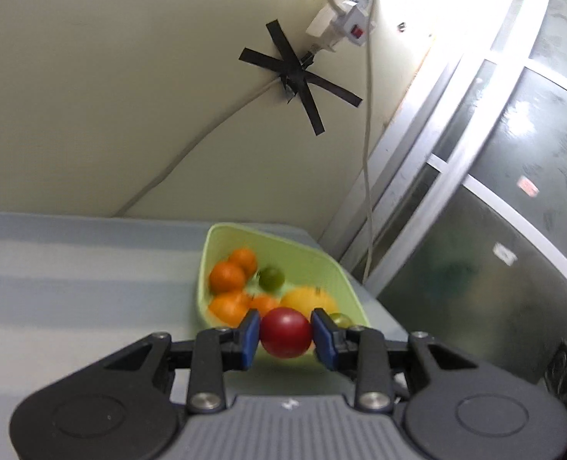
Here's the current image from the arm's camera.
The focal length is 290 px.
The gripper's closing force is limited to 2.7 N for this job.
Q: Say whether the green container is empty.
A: No, the green container is not empty.
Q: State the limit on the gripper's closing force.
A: 2.7 N
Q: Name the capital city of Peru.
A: Lima
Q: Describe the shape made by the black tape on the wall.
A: The black tape forms a cross shape.
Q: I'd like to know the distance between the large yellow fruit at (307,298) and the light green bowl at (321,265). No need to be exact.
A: About 11 cm.
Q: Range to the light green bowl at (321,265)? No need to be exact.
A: About 37 cm.
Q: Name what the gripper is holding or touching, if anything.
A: A round red object
